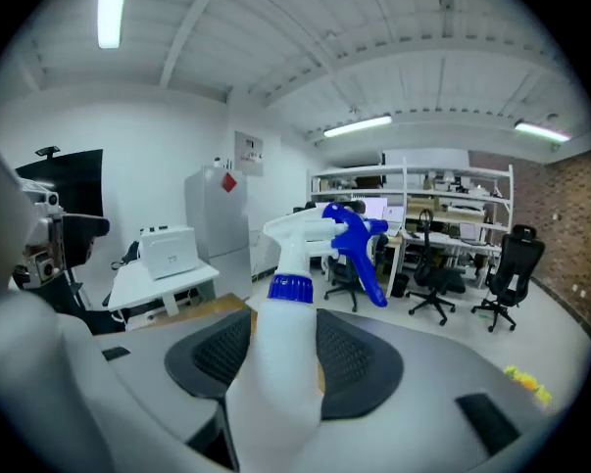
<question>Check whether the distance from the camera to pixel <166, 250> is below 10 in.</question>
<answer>no</answer>
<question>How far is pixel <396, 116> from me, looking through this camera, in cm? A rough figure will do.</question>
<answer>About 191 cm from the camera.</answer>
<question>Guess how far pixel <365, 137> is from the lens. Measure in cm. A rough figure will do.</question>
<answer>Looks like 272 cm.</answer>
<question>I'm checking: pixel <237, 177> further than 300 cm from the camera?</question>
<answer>no</answer>
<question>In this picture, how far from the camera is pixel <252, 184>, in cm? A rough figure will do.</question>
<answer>195 cm from the camera.</answer>
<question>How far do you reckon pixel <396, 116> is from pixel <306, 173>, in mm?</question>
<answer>Roughly 2087 mm.</answer>
